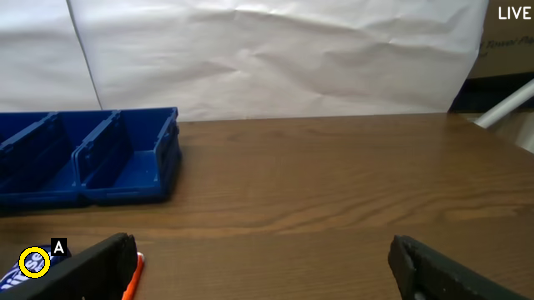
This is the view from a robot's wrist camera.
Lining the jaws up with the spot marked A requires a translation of 22.0 cm to the left and 13.9 cm down.
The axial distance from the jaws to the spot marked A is 9.9 cm.
